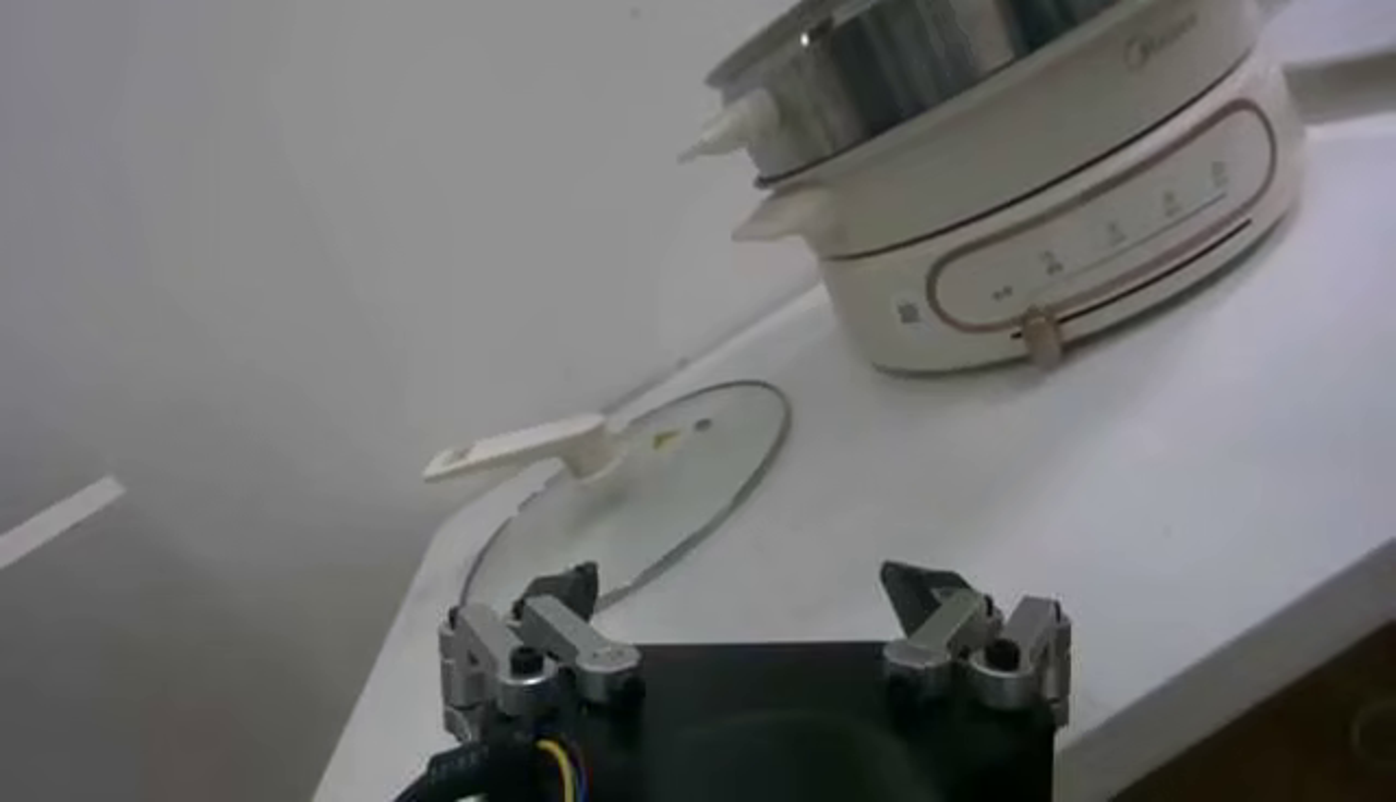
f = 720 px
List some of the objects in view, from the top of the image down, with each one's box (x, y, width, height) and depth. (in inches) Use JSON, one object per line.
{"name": "white electric cooker", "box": [689, 0, 613, 373], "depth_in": 13.3}
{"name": "stainless steel steamer pot", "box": [707, 0, 414, 185], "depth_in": 13.7}
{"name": "glass pot lid", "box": [428, 381, 364, 229], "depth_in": 20.6}

